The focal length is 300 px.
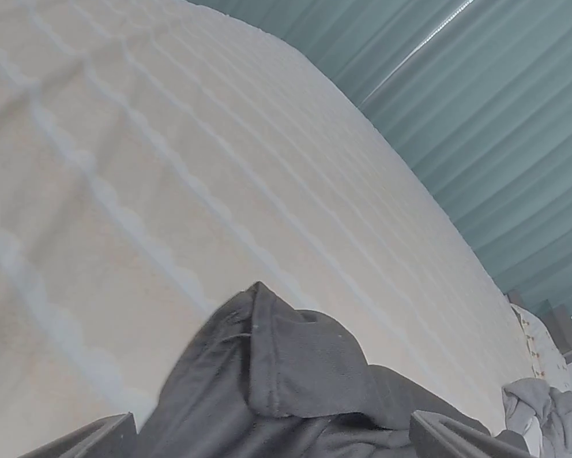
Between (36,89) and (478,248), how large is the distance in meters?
1.791

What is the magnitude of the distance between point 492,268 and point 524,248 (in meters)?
0.207

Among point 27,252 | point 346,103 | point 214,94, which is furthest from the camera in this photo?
point 346,103

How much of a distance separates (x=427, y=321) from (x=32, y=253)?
1.471ft

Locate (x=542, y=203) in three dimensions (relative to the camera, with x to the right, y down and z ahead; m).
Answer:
(1.294, -0.173, 1.252)

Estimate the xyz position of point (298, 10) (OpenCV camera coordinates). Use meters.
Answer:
(0.076, -1.167, 1.436)

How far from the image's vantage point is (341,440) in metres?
0.168

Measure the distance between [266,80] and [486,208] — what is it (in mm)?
1354

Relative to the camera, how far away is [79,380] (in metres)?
0.106

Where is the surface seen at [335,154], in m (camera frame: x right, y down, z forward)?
(0.093, -0.139, 0.555)

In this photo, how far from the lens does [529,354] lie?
916mm

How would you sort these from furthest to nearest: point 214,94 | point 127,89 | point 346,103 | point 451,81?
point 451,81 → point 346,103 → point 214,94 → point 127,89

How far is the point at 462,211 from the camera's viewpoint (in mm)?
1446

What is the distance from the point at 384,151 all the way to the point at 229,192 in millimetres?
852

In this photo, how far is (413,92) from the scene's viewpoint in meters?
1.369

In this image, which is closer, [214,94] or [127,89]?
[127,89]

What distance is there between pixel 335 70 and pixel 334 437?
5.391ft

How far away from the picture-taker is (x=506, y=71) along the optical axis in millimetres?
1151

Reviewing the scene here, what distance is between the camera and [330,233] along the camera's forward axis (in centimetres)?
34.6

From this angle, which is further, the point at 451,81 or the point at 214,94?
the point at 451,81

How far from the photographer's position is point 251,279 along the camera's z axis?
0.221 m

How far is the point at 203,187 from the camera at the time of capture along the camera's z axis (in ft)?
0.821

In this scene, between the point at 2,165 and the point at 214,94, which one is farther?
the point at 214,94
